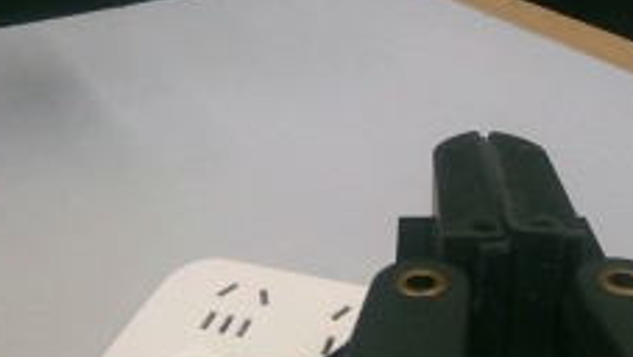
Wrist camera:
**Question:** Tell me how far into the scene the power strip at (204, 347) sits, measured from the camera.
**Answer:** About 8.3 inches

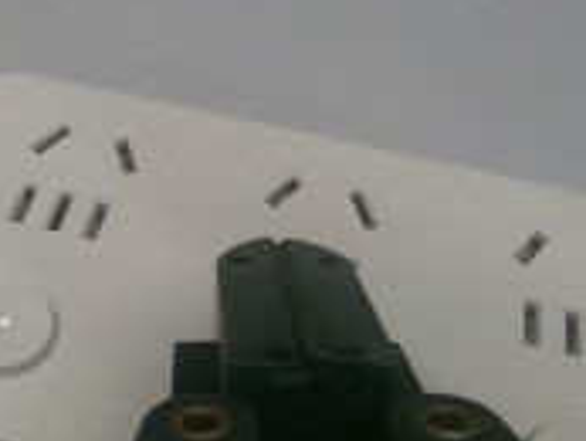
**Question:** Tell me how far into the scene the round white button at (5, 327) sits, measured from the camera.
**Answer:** About 4.2 inches

